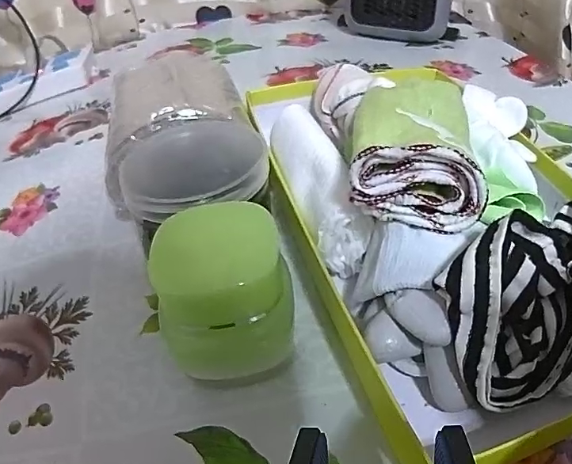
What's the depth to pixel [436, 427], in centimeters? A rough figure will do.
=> 17 centimeters
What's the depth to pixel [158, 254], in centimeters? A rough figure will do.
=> 17 centimeters
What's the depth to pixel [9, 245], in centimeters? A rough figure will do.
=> 29 centimeters
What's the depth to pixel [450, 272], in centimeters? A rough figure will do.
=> 16 centimeters
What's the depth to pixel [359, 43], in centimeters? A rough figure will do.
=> 51 centimeters
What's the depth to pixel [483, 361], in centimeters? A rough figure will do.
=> 15 centimeters
